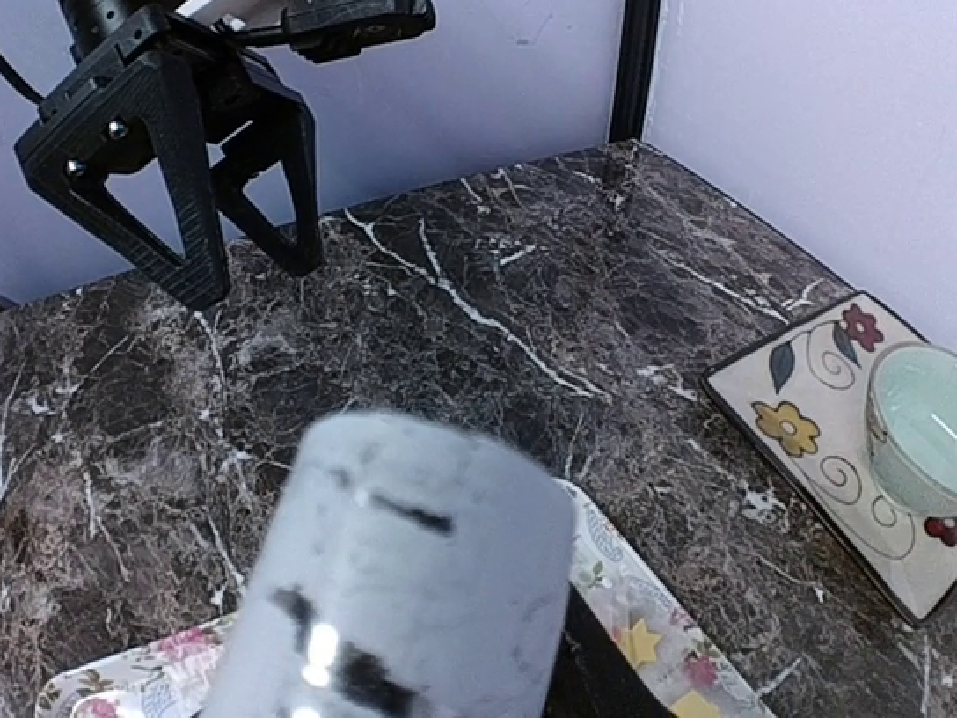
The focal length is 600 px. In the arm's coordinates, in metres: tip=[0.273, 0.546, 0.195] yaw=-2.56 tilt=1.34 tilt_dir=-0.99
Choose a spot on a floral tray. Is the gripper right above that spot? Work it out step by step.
Floral tray: at (794, 391)
Where the gripper would land: below the picture
Offset right in the picture ≈ 0.238 m
Offset up in the picture ≈ 0.191 m
Picture right, in the arm's axes = (cos(yaw), sin(yaw)) = (cos(-2.56), sin(-2.56)) = (-0.836, -0.549)
Picture up, in the arm's axes = (-sin(yaw), cos(yaw)) = (0.549, -0.836)
Move = offset right × picture right + offset up × picture up = 0.238 × (-0.836, -0.549) + 0.191 × (0.549, -0.836) = (-0.094, -0.290) m
New position = tip + move = (0.273, 0.546) + (-0.094, -0.290) = (0.179, 0.256) m
Distance to move = √((-0.094)² + (-0.290)²) = 0.305 m
Lined up (within 0.02 m)? 0.305 ≥ 0.02, so no
